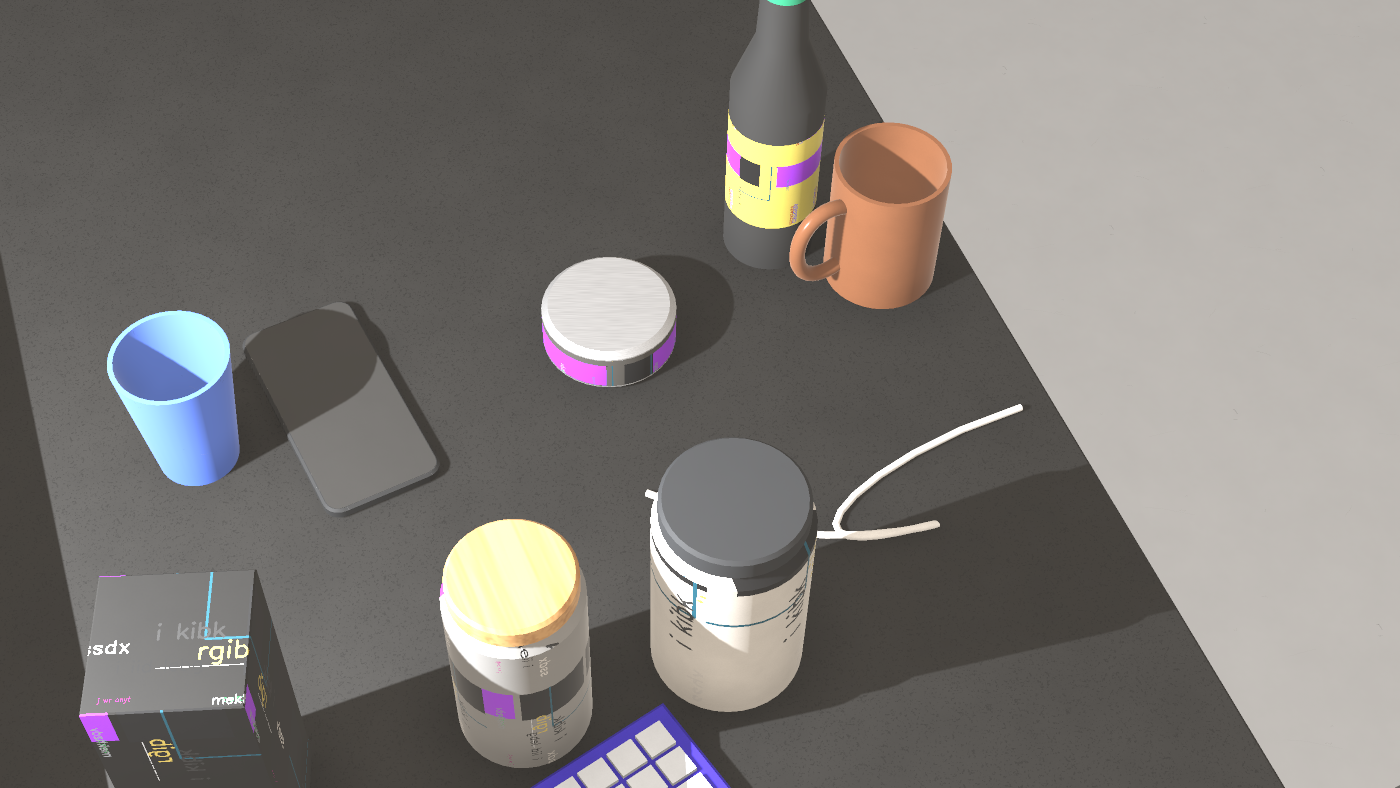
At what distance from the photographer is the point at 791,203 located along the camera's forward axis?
1.222m

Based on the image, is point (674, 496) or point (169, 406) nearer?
point (674, 496)

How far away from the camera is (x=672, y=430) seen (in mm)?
1188

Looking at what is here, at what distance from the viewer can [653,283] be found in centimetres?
121.4

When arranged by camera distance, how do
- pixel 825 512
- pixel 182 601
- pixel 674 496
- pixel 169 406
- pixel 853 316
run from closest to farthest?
1. pixel 182 601
2. pixel 674 496
3. pixel 169 406
4. pixel 825 512
5. pixel 853 316

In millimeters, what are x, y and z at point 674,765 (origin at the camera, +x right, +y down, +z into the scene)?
(-14, 200, 1031)

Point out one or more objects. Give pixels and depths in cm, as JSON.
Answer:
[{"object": "jar", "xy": [730, 573], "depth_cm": 95.6}, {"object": "box", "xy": [191, 685], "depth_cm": 86.2}]

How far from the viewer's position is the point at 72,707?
41.86 inches

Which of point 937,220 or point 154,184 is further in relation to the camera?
point 154,184

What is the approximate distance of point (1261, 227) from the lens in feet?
7.663

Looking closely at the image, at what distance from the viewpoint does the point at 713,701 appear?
105.5 centimetres

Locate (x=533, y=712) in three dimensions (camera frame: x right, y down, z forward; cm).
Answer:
(-8.6, 16.5, 99.2)

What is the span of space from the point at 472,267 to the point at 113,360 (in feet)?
0.853

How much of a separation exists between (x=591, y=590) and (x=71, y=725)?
297mm

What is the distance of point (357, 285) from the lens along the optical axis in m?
1.254

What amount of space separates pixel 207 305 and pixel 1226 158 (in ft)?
5.054

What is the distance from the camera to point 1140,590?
112.4cm

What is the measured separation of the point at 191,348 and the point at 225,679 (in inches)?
12.69
